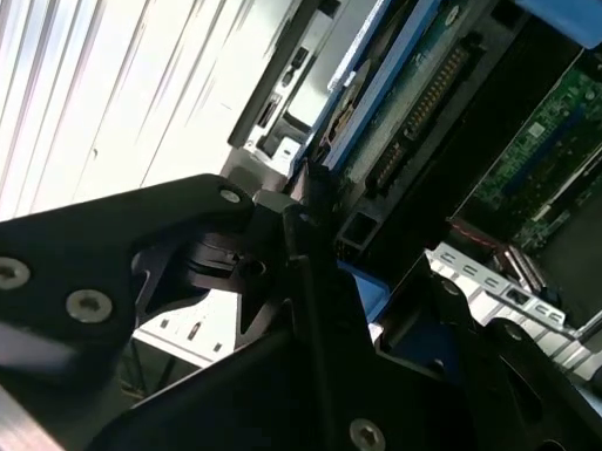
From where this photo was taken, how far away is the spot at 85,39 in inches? 18.5 inches.
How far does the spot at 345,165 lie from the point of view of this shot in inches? 6.0 inches.
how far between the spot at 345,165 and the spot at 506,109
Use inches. 2.2 inches.
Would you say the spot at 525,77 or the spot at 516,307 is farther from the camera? The spot at 516,307.
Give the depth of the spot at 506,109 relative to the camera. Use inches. 4.2 inches.
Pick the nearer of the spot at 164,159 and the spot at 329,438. The spot at 329,438.
